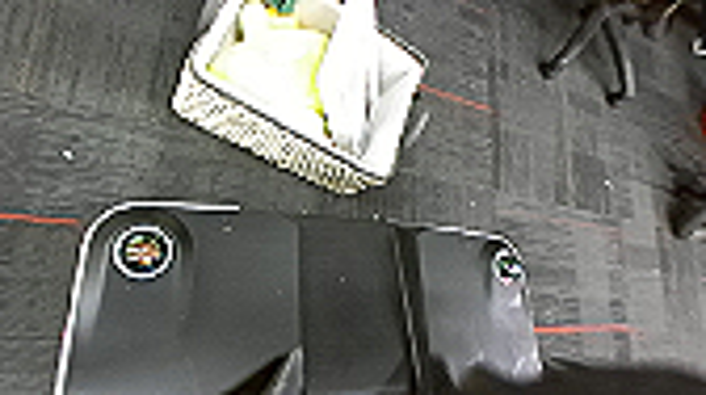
Please estimate how far the basket at [279, 136] lies from the floor at [94, 144]. Report lengths in cm. 30.5 cm
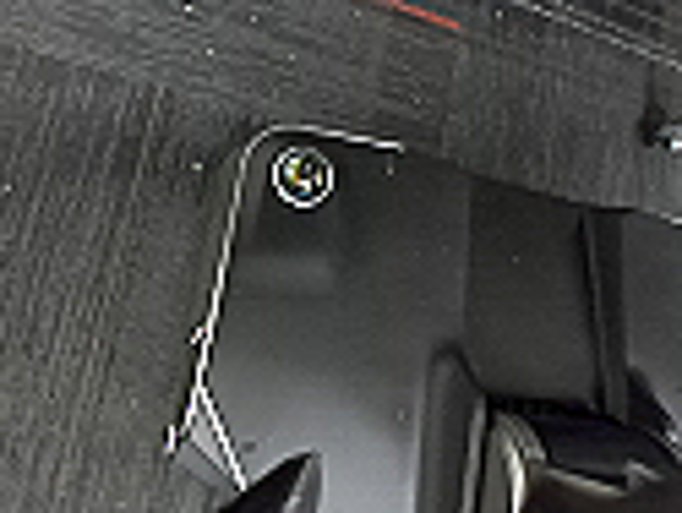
Please estimate how far the carpet at [68, 302] lies from the surface at [122, 171]. Report lengths in cm. 18.3 cm
